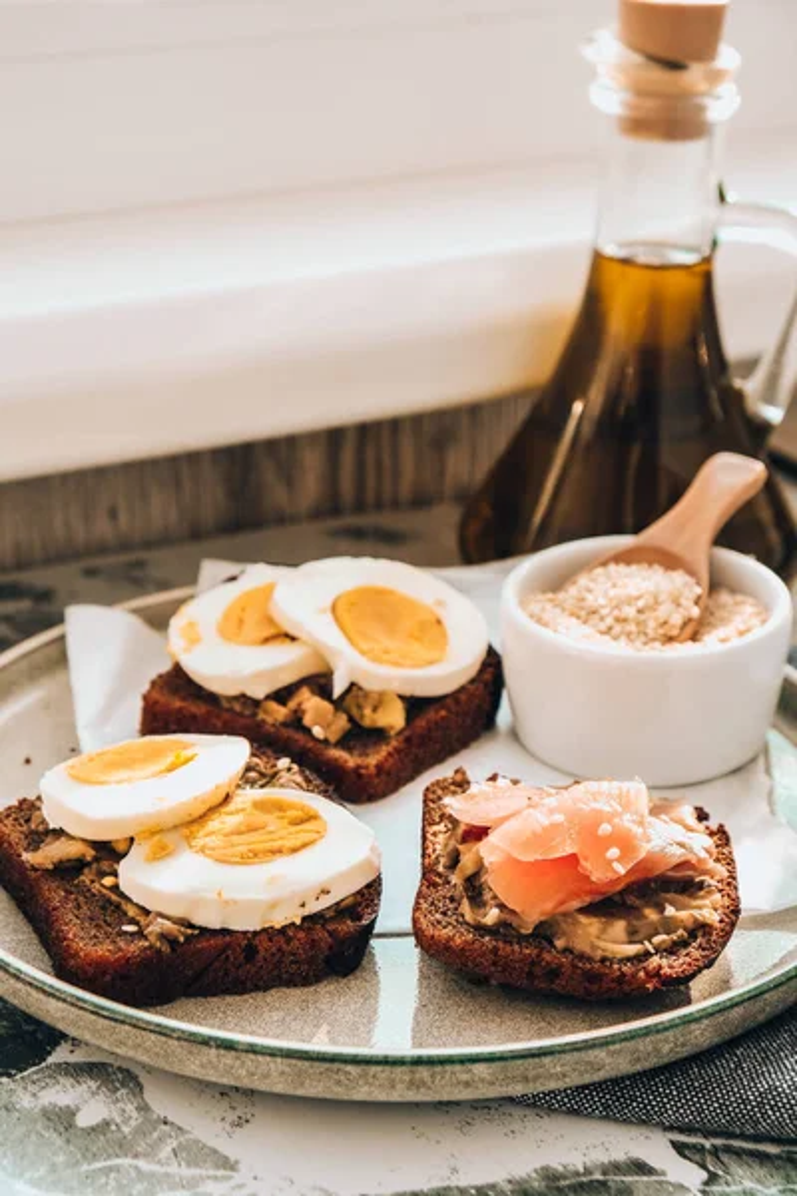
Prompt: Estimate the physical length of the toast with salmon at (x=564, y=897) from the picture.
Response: 6 cm

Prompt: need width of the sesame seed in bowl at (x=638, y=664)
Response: 6 cm

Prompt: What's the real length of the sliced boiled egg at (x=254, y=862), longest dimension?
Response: 5 cm

